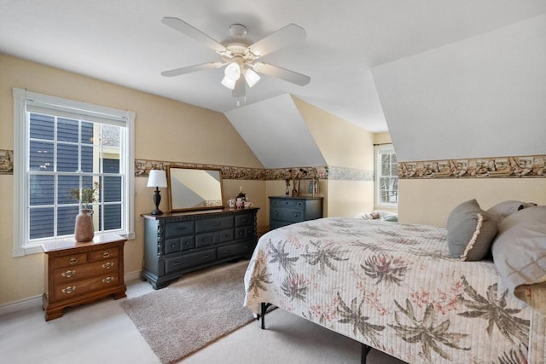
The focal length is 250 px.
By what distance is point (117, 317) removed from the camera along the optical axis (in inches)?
90.7

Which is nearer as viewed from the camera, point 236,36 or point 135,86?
point 236,36

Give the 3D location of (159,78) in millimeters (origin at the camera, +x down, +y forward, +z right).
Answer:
(-1207, 2908, -1332)

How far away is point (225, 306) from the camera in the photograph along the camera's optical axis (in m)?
2.51

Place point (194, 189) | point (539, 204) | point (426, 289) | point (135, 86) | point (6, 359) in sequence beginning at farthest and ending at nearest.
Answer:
point (194, 189), point (135, 86), point (539, 204), point (6, 359), point (426, 289)

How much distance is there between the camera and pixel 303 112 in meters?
3.67

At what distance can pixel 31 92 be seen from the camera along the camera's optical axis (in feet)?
8.23

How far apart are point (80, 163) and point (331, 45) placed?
3.02 m

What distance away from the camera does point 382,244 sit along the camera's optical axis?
1.77 metres

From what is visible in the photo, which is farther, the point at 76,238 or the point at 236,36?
the point at 76,238

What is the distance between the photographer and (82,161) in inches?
115

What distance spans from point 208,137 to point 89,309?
2.69m

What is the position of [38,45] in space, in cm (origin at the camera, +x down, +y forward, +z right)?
(-121, 220, -207)

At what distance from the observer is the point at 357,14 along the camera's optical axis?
1754 mm

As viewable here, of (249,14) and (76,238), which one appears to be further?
(76,238)

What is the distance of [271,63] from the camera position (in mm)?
2492

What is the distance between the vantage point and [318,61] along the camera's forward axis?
246 cm

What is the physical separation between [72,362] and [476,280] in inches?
101

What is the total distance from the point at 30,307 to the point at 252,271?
2.34 metres

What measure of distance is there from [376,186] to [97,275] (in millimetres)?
5288

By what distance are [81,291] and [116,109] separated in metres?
2.07

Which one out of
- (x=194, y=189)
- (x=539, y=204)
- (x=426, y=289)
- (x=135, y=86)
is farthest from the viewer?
(x=194, y=189)

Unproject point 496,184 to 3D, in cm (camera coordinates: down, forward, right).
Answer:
(3, 274, 247)
